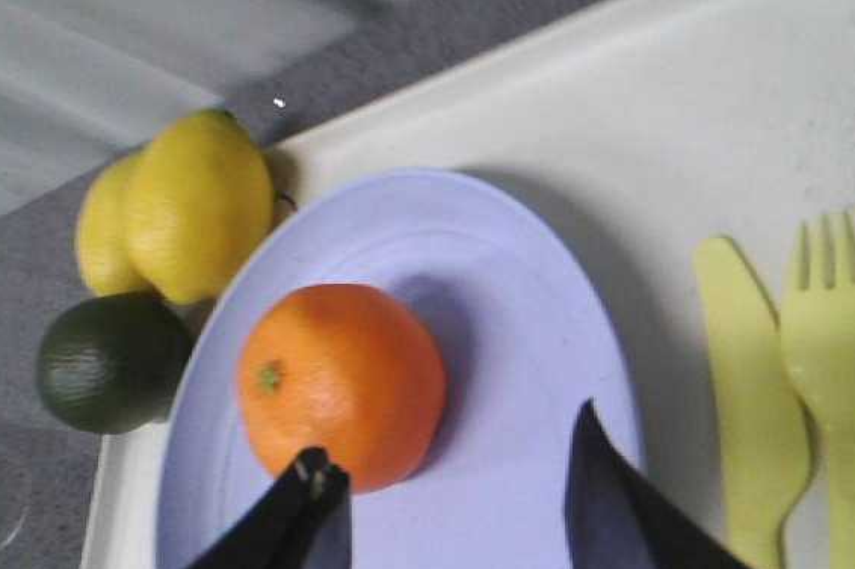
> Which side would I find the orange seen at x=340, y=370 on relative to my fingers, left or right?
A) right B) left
B) left
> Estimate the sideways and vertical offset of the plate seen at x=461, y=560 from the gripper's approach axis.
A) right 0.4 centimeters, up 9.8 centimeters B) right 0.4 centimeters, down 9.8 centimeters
B) right 0.4 centimeters, down 9.8 centimeters
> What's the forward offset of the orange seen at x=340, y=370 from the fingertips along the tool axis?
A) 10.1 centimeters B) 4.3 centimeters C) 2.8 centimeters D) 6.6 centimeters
A) 10.1 centimeters
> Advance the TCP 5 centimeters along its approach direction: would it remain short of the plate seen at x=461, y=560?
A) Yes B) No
A) Yes
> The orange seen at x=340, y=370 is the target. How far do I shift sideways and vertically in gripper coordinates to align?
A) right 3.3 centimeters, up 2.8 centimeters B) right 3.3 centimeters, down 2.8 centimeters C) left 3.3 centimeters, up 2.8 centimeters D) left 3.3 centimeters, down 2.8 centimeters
D) left 3.3 centimeters, down 2.8 centimeters
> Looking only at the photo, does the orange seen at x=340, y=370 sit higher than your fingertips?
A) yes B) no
A) yes
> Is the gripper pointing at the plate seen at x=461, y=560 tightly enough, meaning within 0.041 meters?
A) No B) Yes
A) No
